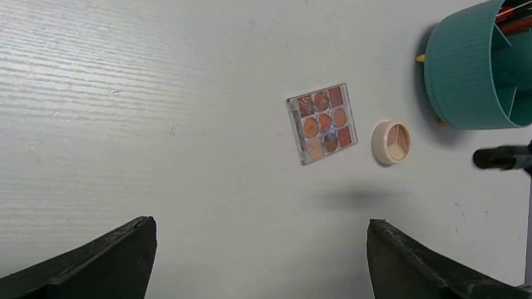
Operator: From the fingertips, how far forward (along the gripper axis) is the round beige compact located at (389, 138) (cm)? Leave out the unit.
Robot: 23.7
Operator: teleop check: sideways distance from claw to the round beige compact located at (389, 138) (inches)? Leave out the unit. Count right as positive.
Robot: +5.2
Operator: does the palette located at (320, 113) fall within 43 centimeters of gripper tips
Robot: Yes.
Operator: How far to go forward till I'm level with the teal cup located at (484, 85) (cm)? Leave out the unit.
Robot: 25.8
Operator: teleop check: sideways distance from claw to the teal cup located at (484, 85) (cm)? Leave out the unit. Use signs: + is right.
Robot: +22.3
